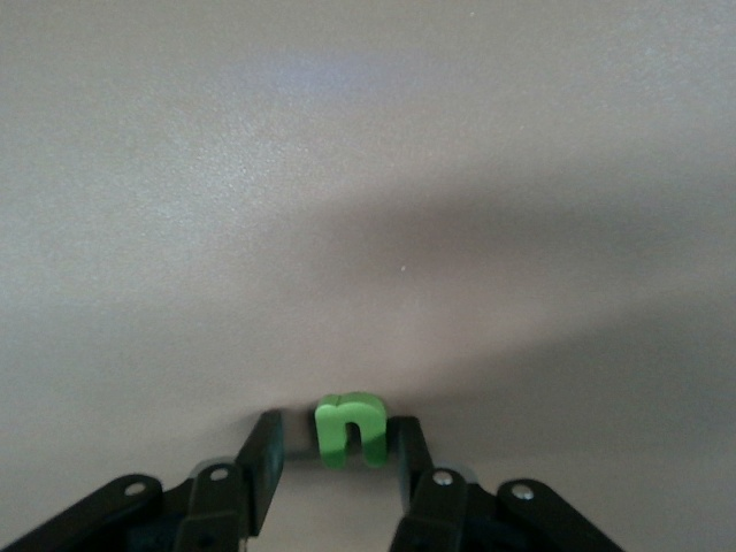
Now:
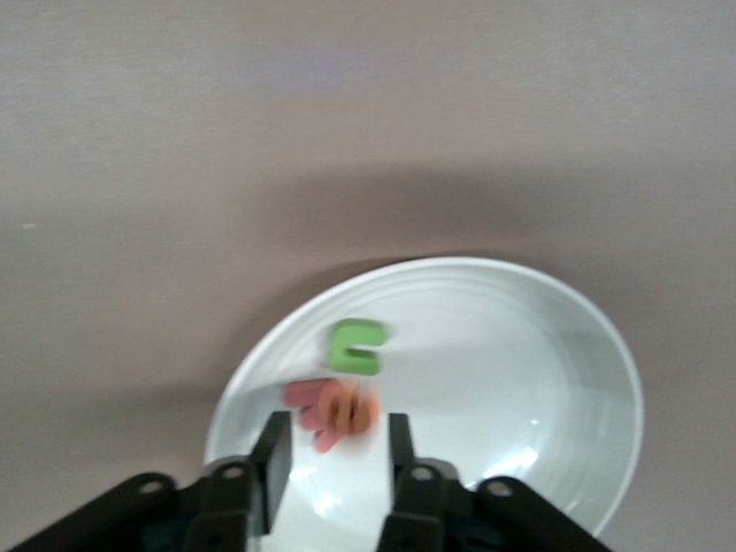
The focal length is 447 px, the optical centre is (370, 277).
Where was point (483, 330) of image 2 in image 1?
out of view
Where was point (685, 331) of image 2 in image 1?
out of view
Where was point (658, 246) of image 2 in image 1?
out of view
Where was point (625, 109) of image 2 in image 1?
out of view
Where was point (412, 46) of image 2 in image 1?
out of view
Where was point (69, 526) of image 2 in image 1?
on the gripper
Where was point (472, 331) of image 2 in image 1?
out of view
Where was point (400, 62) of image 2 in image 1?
out of view
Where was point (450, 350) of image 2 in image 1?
out of view
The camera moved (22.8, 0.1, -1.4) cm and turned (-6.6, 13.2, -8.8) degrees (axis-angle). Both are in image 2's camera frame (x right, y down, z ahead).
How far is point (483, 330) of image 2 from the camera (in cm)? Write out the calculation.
Match in image 1: out of view, so can't triangulate
Depth ~ 20.4 cm
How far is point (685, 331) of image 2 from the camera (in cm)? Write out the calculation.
Match in image 1: out of view, so can't triangulate
Depth ~ 22.6 cm
